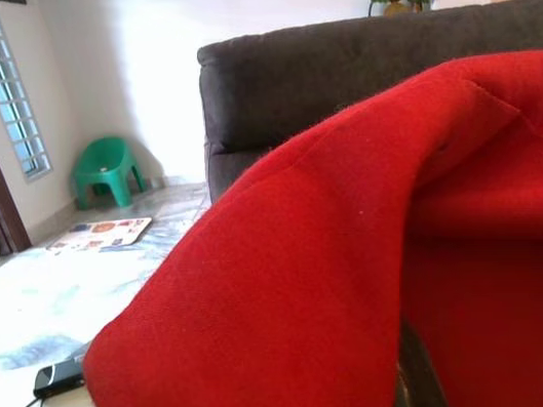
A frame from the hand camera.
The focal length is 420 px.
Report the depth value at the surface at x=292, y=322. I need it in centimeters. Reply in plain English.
Estimated at 6.0 cm.
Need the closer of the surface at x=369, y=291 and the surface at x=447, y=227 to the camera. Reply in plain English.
The surface at x=369, y=291 is closer.
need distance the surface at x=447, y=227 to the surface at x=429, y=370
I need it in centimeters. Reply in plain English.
Best guess: 3.4 cm.
